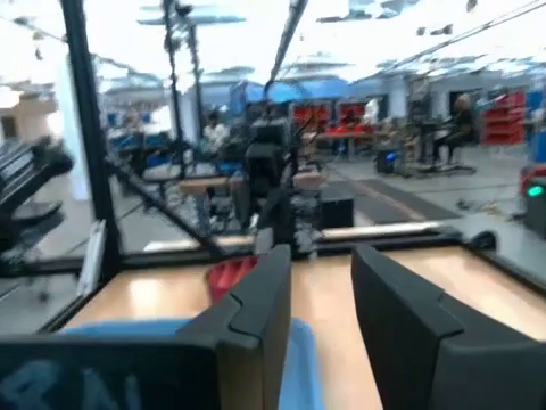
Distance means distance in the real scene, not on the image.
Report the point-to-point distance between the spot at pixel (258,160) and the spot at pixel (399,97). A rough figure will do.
5.4 meters.
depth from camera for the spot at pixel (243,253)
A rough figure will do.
0.8 meters.
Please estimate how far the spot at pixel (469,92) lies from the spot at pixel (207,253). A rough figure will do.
5.6 meters.
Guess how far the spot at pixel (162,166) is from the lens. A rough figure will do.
2.6 meters.
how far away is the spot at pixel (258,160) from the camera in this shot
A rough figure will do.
0.6 meters.
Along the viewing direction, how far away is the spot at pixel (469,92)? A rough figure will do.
5.1 meters.
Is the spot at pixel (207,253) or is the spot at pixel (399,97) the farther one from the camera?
The spot at pixel (399,97).
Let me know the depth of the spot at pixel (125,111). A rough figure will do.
4.4 meters.
